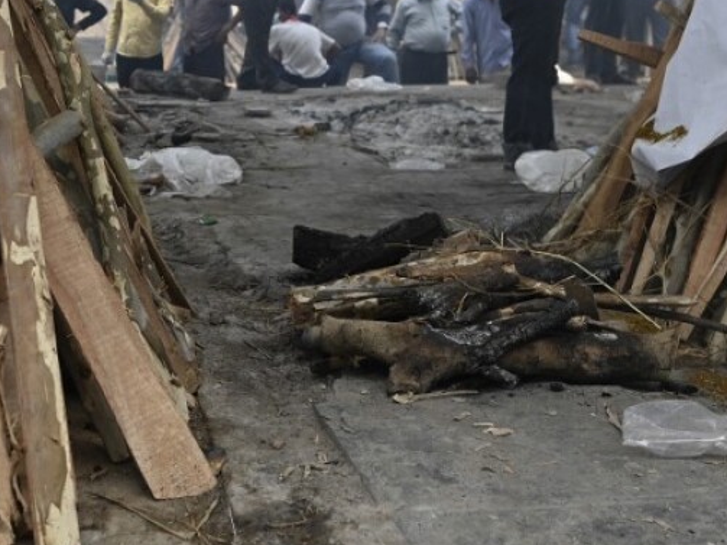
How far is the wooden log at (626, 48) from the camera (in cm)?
543.4
